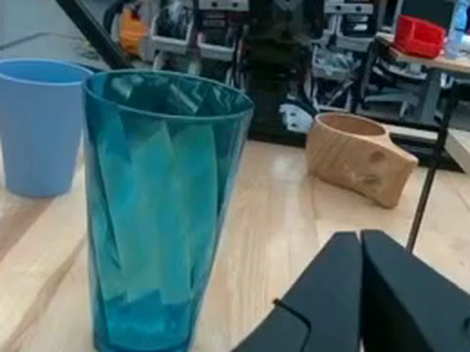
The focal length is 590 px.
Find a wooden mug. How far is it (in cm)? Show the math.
Location: (355, 157)
Opposite edges: (309, 133), (407, 176)
Apparent span = √((407 - 309)² + (176 - 133)²) = 107 px
True span ≈ 12.0 cm
Distance = focal length · true span / apparent span = 590 · 12.0 / 107 = 66.2 cm
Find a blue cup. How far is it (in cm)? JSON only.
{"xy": [37, 85], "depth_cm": 46.0}
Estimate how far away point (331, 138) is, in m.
0.641
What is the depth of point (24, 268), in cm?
40.4
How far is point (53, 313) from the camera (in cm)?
36.5
